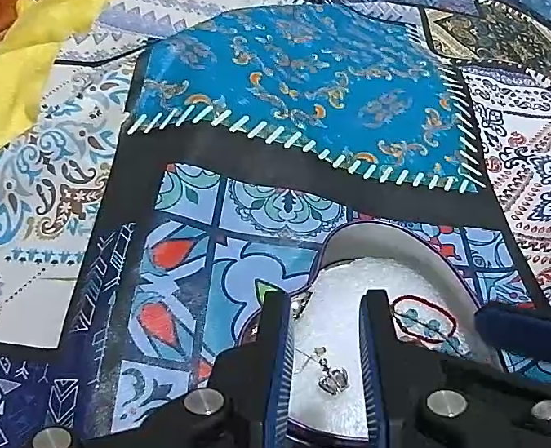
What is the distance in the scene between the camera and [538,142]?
31.8 cm

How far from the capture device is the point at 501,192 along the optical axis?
0.293 m

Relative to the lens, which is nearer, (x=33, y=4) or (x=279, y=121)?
(x=279, y=121)

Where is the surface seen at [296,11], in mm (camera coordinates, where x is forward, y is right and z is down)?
(381, 15, -172)

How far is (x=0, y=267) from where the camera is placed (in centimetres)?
23.1

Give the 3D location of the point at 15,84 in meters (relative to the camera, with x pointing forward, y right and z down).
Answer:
(0.341, -0.204, -0.102)

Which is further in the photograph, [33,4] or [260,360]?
[33,4]

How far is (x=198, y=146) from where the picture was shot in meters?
0.251

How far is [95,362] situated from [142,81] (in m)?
0.162

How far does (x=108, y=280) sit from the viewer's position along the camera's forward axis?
0.209 metres

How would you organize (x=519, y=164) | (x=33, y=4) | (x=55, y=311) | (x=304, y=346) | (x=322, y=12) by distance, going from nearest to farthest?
(x=304, y=346) → (x=55, y=311) → (x=519, y=164) → (x=322, y=12) → (x=33, y=4)

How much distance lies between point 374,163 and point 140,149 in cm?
13.3

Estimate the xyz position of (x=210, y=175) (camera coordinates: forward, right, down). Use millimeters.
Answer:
(243, -32, -23)

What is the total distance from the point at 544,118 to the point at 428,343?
0.251 meters

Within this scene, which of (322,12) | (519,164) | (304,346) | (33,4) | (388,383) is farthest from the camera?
(33,4)

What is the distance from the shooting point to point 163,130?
0.850 ft

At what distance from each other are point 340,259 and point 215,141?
0.094 metres

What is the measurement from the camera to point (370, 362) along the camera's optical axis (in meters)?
0.097

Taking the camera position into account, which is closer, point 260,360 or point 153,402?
point 260,360

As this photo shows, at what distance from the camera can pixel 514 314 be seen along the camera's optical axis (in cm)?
15.4

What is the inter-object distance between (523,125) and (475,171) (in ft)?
0.263

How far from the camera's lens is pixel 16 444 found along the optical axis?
0.569ft

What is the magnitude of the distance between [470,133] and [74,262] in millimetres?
258
